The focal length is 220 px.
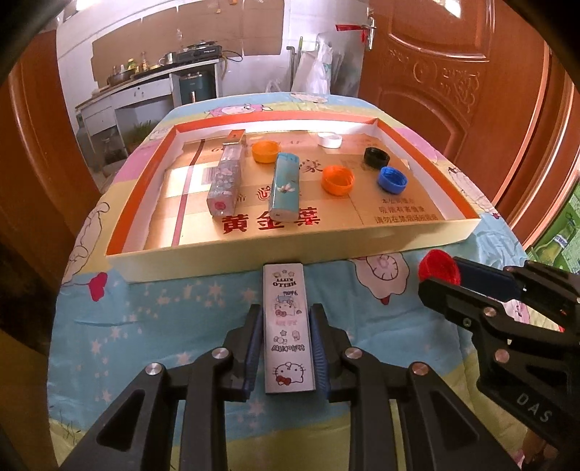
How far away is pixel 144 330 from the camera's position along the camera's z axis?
0.368 ft

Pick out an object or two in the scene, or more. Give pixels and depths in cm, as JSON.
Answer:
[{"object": "cardboard tray", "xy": [290, 259], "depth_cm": 14.0}]

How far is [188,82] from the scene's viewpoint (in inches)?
45.07

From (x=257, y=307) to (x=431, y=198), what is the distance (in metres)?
0.22

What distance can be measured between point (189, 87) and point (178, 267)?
174.4cm

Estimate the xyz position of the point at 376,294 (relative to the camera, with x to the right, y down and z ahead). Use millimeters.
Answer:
(57, 27, 136)

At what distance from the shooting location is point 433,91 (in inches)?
18.19

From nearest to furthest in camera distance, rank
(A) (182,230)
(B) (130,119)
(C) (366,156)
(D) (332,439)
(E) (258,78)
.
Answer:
(D) (332,439)
(A) (182,230)
(C) (366,156)
(B) (130,119)
(E) (258,78)

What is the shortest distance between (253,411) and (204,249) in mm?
92

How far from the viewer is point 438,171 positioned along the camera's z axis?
191 millimetres

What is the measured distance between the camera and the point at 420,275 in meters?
0.12

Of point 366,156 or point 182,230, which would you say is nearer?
point 182,230

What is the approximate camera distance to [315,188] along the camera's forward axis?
196mm

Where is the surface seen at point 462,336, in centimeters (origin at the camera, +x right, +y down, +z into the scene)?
(12.5, 5.9, 11.5)

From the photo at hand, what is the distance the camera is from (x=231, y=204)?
6.51 inches

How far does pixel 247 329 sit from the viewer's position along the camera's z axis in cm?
9.6

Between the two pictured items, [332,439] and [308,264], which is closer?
[332,439]

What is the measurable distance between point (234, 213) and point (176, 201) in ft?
0.20
